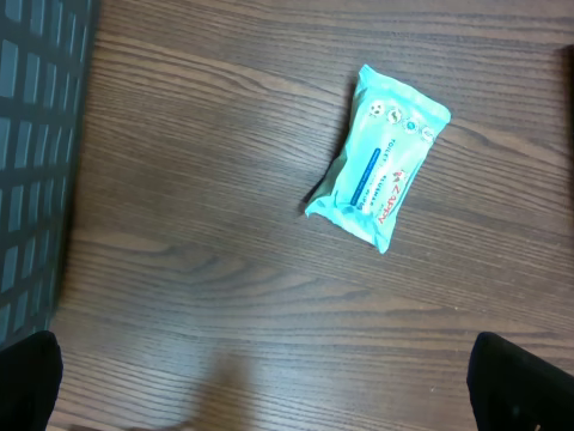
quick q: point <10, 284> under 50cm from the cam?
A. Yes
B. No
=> A
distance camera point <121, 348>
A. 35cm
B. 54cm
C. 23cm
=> A
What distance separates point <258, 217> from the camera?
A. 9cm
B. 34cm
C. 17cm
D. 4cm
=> B
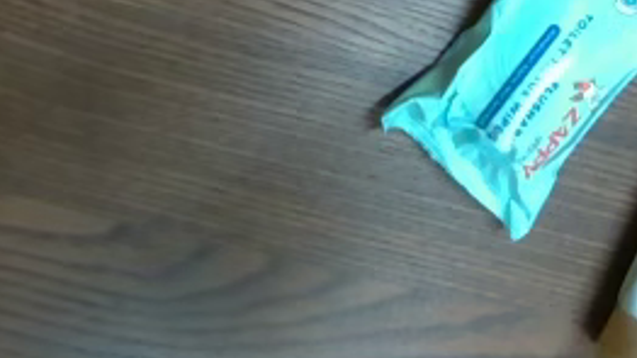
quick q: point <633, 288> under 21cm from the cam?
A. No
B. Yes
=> A
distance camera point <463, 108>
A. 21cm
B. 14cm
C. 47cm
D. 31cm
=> D
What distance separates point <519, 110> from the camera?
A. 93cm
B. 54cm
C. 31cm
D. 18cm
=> C
